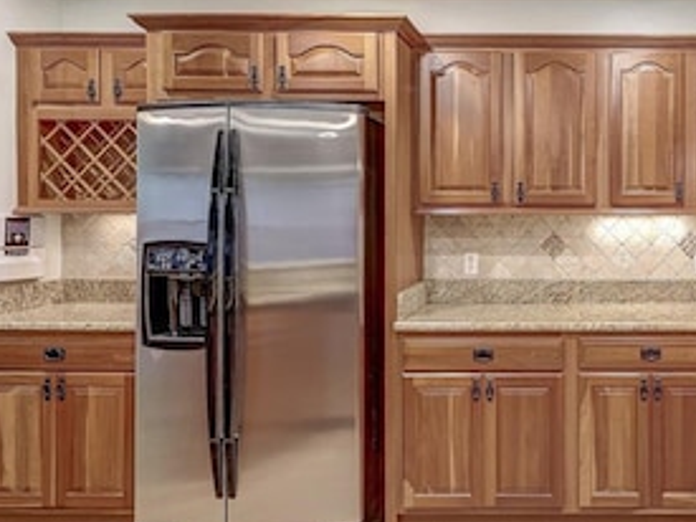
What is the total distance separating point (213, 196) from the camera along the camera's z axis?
3.35m

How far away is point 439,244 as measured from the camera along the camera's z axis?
4107 mm

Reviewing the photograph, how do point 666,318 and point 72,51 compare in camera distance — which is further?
point 72,51

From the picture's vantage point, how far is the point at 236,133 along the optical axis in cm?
336

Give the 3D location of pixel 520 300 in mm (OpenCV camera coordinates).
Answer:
(866, 197, 3989)

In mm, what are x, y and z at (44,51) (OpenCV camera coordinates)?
(-1350, -950, 4190)

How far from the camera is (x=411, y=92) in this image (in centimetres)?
377

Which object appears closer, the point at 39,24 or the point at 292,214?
the point at 292,214

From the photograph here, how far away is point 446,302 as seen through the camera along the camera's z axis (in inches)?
160

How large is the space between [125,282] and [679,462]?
2.82 m

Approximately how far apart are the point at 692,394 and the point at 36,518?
2916mm

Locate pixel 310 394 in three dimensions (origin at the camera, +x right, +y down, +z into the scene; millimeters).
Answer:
(-134, 535, 3323)

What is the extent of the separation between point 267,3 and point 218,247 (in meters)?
1.57

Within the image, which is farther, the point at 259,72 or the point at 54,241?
the point at 54,241

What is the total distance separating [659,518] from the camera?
333 cm

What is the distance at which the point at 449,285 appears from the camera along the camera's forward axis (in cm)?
408

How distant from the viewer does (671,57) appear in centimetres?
362

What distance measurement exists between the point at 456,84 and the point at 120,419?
6.90 feet

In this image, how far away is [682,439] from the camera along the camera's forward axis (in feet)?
10.6

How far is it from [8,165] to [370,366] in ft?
6.52

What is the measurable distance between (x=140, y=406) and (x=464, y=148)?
1784mm
